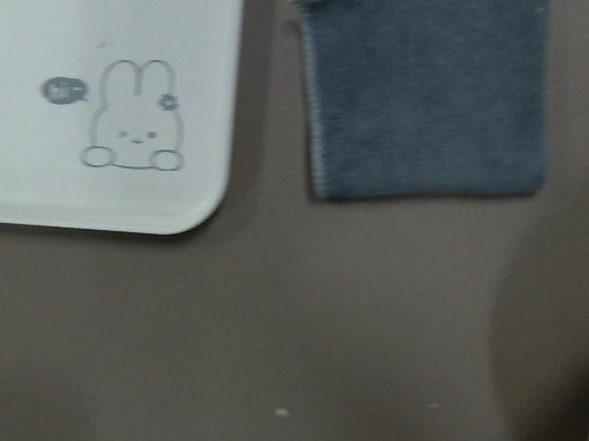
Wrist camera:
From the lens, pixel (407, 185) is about 29.2 centimetres away.
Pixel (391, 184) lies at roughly 29.2 centimetres from the camera.
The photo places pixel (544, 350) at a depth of 29.8 centimetres.
